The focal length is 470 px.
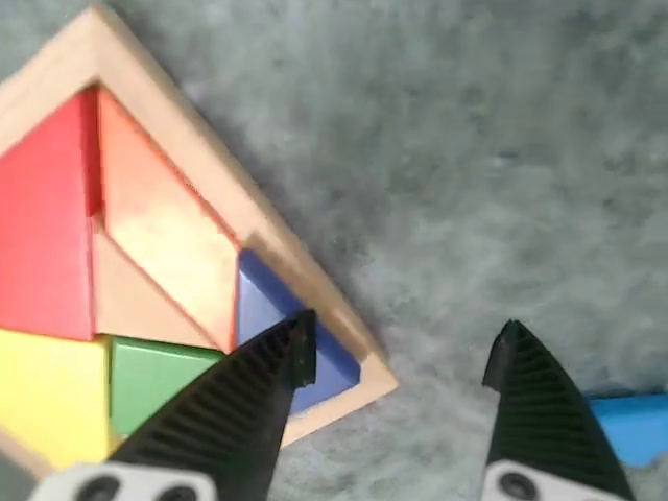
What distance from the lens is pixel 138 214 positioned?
0.374 ft

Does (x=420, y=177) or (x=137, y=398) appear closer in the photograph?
(x=420, y=177)

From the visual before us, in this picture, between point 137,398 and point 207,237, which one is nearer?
point 207,237

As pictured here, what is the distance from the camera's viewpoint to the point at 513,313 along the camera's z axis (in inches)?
5.24

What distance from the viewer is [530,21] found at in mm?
100

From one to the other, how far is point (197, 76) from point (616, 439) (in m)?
0.154

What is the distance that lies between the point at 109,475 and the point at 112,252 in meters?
0.063

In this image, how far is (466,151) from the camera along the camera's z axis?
0.113 meters

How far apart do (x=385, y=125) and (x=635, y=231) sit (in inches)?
2.76

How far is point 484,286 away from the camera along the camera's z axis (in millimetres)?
129

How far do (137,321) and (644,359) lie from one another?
5.72 inches

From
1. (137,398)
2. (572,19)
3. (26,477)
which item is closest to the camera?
(572,19)

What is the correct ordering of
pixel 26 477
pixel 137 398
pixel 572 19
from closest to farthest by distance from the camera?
pixel 572 19
pixel 137 398
pixel 26 477

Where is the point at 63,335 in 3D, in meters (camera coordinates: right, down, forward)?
(-0.077, 0.023, 0.129)

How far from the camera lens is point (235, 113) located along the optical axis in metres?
0.110

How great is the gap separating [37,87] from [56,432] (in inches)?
4.16

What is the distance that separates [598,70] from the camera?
10.4 cm

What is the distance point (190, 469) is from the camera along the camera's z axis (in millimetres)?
78

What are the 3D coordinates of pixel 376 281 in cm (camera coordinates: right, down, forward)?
(0.9, 0.8, 12.9)

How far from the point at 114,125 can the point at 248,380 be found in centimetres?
6.3

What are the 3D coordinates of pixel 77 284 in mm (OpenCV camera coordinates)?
(-68, 9, 121)

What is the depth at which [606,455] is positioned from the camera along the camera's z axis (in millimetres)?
81
